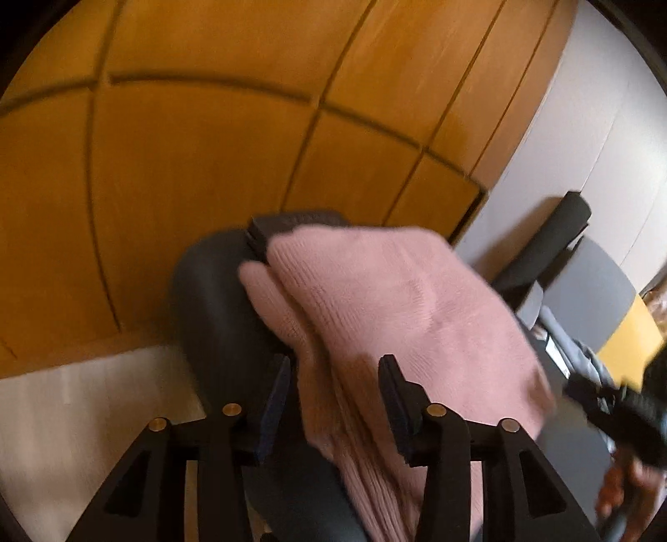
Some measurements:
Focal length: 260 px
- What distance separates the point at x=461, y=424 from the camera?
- Roughly 67 mm from the viewpoint.
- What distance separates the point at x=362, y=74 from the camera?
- Roughly 384 mm from the viewpoint.
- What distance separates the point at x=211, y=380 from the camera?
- Roughly 167 mm from the viewpoint.
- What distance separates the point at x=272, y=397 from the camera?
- Roughly 85 mm from the viewpoint.
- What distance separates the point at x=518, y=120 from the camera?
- Roughly 743 mm from the viewpoint.
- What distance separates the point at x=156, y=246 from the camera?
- Roughly 427 mm from the viewpoint.
